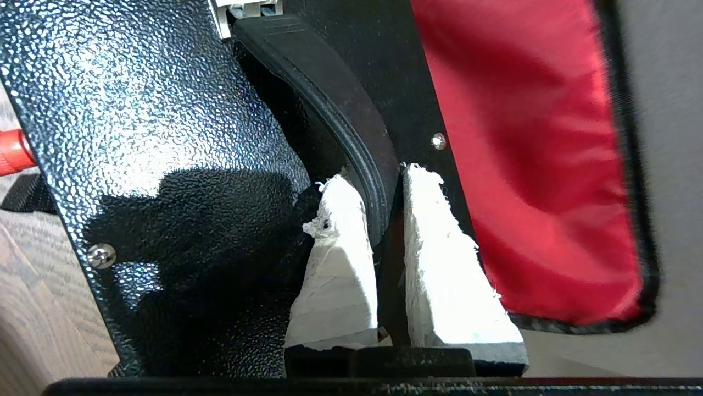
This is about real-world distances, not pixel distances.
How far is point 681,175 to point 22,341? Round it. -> 22 inches
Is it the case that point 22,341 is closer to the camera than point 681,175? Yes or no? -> no
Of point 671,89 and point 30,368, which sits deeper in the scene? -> point 30,368
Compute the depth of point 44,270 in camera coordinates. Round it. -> 14 inches
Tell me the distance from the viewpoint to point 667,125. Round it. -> 7 inches
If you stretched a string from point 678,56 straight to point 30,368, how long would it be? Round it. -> 22 inches
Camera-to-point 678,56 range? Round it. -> 7 inches
